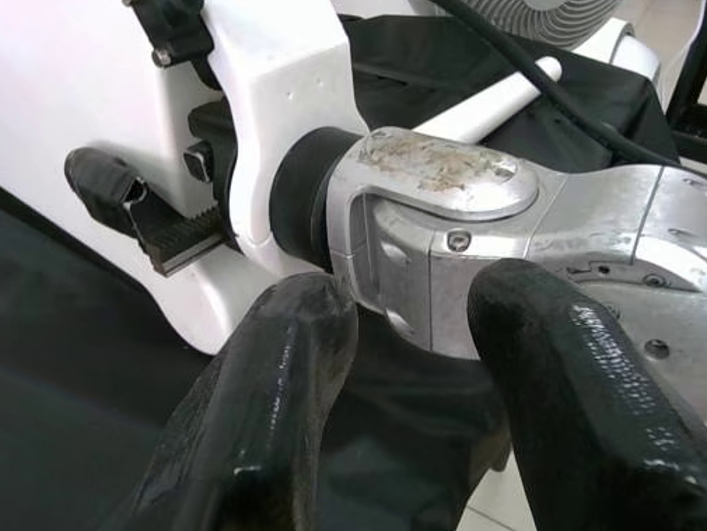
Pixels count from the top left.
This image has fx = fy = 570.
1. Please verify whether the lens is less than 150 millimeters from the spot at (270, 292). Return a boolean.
true
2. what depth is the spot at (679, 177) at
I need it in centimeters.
13.6
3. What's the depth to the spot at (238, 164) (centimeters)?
16.9
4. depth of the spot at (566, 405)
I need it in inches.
2.6
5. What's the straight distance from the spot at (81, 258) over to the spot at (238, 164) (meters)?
0.167
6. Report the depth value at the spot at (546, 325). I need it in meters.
0.074
